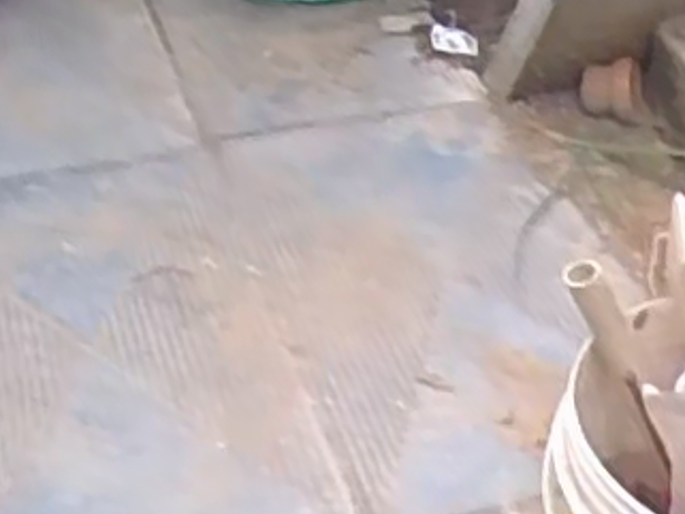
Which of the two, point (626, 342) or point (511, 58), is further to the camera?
point (511, 58)

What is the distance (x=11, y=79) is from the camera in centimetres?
123.5

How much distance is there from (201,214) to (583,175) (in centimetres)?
36.1

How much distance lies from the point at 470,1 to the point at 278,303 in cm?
55.7

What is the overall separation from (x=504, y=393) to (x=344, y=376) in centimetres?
11.9

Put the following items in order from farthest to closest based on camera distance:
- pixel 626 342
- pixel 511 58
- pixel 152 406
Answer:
pixel 511 58, pixel 152 406, pixel 626 342

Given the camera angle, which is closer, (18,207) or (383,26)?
(18,207)

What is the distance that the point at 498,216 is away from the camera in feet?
3.861

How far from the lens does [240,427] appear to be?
949 millimetres

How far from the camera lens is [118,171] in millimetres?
1154

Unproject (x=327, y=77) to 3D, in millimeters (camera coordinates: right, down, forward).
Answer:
(-15, -174, 1293)

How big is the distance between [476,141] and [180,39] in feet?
1.039

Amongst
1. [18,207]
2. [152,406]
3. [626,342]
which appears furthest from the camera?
[18,207]

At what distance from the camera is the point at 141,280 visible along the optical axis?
3.414ft

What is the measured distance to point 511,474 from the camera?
91.6cm

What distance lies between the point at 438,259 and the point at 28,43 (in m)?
0.453

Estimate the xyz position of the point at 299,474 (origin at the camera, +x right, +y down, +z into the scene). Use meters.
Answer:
(-0.028, 0.146, 0.915)

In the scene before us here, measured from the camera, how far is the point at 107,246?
107.9 cm

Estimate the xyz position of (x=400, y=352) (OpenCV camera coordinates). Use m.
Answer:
(0.044, 0.072, 1.014)

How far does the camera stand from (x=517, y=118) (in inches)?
49.86

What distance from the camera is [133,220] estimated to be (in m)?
1.107

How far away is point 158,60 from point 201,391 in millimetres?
427

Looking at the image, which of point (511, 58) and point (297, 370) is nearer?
point (297, 370)
